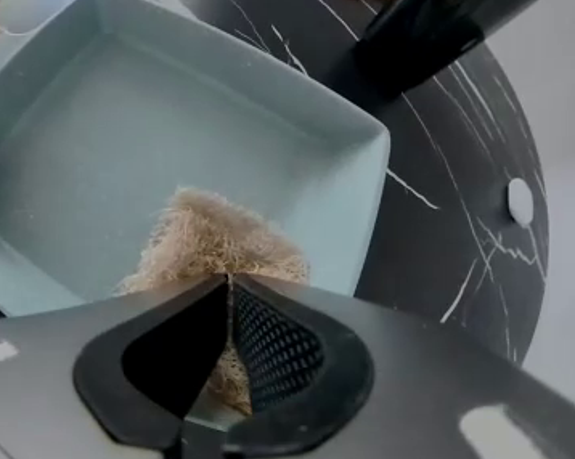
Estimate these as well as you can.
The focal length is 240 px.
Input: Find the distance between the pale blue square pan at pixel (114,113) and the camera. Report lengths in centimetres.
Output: 10.1 cm
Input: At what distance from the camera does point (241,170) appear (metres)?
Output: 0.131 m
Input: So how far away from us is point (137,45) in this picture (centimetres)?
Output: 10.3 cm
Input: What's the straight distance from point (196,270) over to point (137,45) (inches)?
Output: 5.7 in
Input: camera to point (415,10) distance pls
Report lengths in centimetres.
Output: 12.9 cm
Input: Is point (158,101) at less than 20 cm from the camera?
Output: yes
